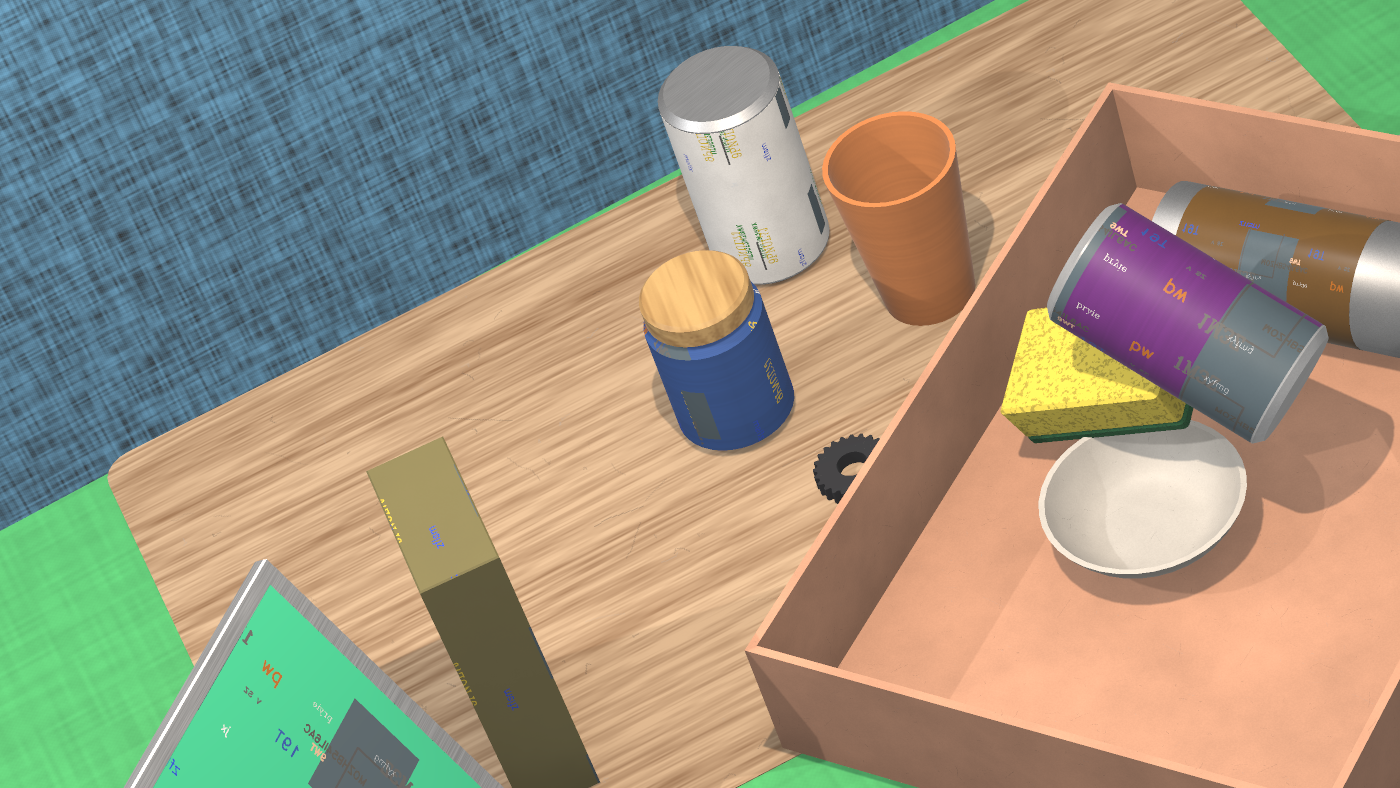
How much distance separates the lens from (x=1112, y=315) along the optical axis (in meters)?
1.88

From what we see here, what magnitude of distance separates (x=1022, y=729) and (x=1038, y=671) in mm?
117

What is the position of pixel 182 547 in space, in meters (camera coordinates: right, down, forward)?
(-0.277, 0.082, 2.123)

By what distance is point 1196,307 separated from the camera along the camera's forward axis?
6.134 feet

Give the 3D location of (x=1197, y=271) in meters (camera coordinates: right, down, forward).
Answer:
(0.236, -0.058, 1.879)

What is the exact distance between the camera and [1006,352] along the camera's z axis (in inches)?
79.79

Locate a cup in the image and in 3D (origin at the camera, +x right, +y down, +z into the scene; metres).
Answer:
(905, 212), at (0.105, -0.093, 2.021)

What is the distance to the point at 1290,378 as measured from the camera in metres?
1.86

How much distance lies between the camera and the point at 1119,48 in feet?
7.22

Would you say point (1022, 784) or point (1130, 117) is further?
point (1130, 117)

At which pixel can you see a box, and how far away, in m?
(480, 619), 1.836 m

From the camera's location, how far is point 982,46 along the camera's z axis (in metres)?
2.23

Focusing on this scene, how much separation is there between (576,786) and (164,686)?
0.837 feet

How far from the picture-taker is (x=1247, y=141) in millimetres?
2045

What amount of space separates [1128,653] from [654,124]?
0.71m

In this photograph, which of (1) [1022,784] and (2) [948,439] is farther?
(2) [948,439]

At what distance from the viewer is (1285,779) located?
182.4 cm

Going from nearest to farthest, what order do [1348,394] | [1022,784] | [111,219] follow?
[1022,784], [1348,394], [111,219]

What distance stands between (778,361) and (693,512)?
0.294ft
